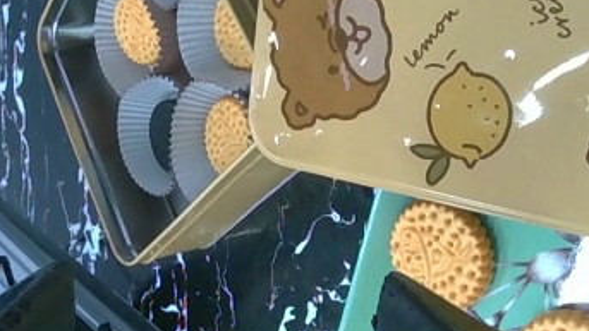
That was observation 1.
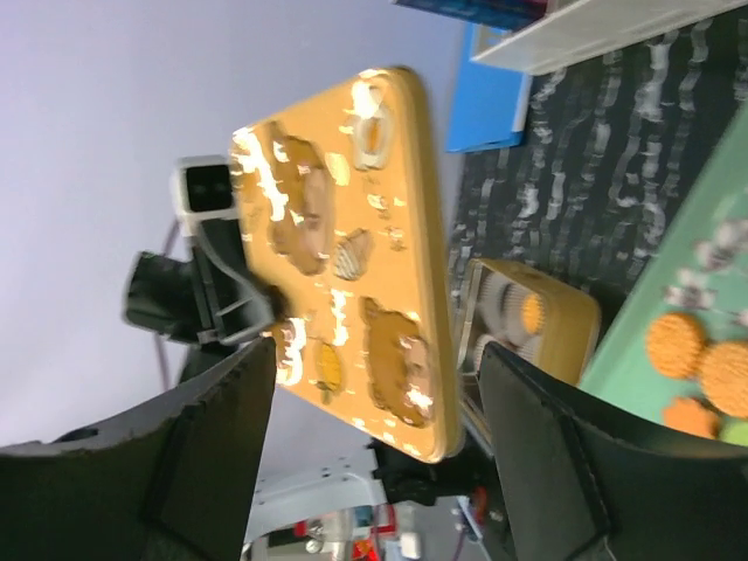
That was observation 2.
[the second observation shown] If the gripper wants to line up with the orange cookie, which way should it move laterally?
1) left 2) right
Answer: 2)
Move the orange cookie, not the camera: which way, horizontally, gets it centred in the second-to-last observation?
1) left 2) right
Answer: 1)
